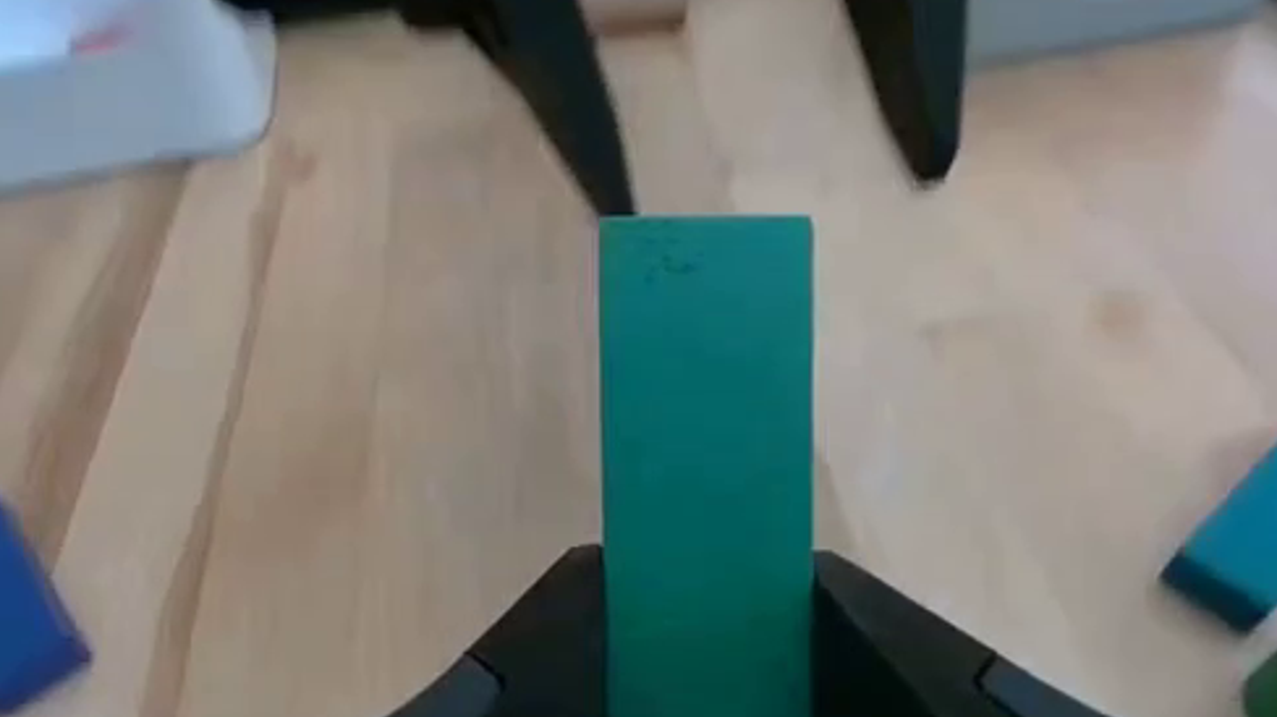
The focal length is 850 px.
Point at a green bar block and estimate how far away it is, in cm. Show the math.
Location: (705, 291)
Edges: (606, 529), (810, 525)
Size in pixels = √((810 − 606)² + (529 − 525)²) = 204 px
Physical size ≈ 2.3 cm
Distance from the camera = focal length × physical size / size in pixels = 850 × 2.3 / 204 = 9.6 cm
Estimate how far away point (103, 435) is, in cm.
28.7
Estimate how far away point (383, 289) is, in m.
0.33
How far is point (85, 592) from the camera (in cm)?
24.7
